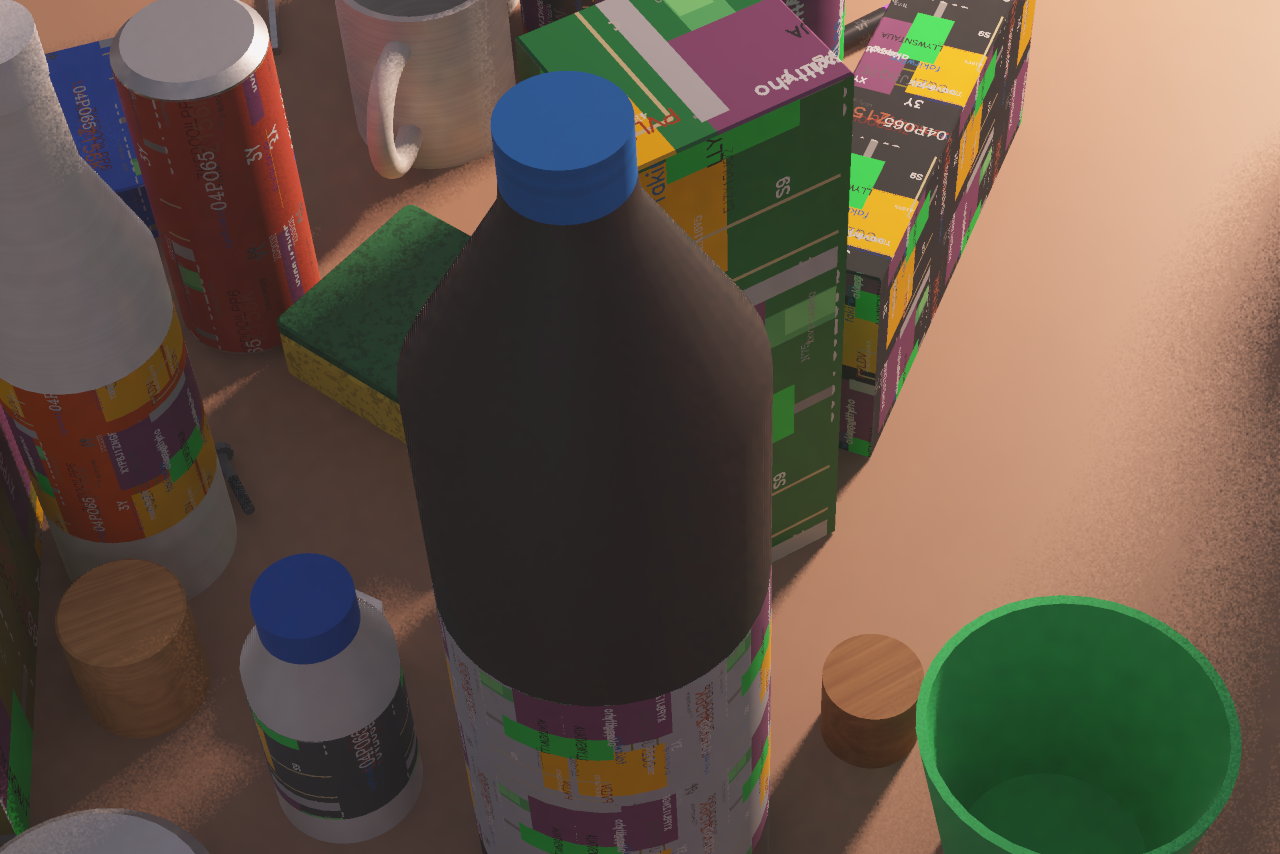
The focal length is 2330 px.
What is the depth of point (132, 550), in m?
0.762
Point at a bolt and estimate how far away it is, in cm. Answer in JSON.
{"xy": [232, 476], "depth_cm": 81.7}
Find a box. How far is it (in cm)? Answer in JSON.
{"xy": [920, 180], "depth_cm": 77.5}
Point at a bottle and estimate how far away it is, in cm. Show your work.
Position in the image: (596, 500)
Endpoints: (410, 462), (771, 462)
Span in pixels = 771 − 410 = 361 px
Physical span ≈ 8.5 cm
Distance = focal length × physical span / span in pixels = 2330 × 8.5 / 361 = 54.9 cm
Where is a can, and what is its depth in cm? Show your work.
Position in the image: (217, 166)
Endpoints: (146, 189), (294, 158)
Span in pixels = √((294 − 146)² + (189 − 158)²) = 151 px
Physical span ≈ 5.2 cm
Distance = focal length × physical span / span in pixels = 2330 × 5.2 / 151 = 80.2 cm
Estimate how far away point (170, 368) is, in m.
0.721
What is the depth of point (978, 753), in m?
0.714
